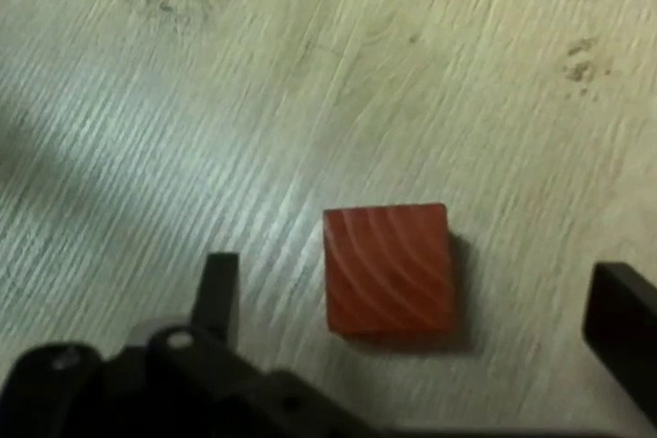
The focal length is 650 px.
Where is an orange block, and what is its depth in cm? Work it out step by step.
Position in the image: (390, 287)
Edge pixels: (385, 207), (392, 335)
Apparent size = √((392 - 385)² + (335 - 207)²) = 128 px
True size ≈ 4.2 cm
Distance = focal length × true size / apparent size = 650 × 4.2 / 128 = 21.3 cm
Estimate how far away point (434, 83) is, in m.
0.256
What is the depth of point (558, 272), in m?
0.236
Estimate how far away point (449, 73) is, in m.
0.256
